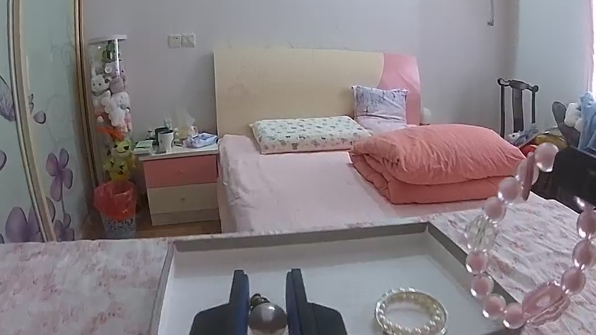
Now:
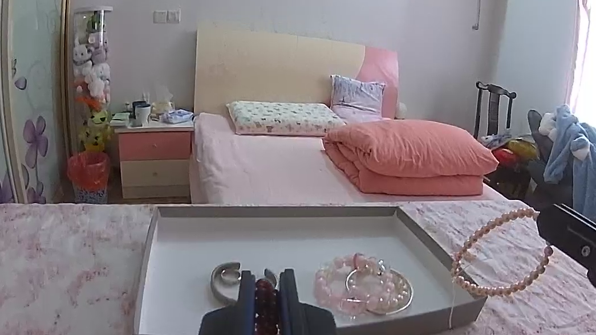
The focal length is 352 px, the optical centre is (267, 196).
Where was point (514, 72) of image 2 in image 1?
[533, 65]
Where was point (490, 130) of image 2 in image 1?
[516, 127]
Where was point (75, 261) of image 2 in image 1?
[90, 302]
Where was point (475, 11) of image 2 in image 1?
[488, 6]
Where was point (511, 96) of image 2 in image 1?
[534, 90]
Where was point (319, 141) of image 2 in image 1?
[345, 154]
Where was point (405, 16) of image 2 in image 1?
[419, 19]
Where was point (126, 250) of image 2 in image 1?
[142, 288]
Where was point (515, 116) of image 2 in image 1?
[539, 110]
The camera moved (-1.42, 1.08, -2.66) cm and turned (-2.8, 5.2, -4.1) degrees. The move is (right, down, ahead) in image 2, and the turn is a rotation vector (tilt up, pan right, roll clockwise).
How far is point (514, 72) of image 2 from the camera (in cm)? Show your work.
Match in image 1: (533, 65)
Lens distortion: too large to triangulate
Depth by eye ≈ 236.6 cm
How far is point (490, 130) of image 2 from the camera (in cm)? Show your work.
Match in image 1: (516, 127)
Lens distortion: too large to triangulate
Depth by eye ≈ 235.4 cm
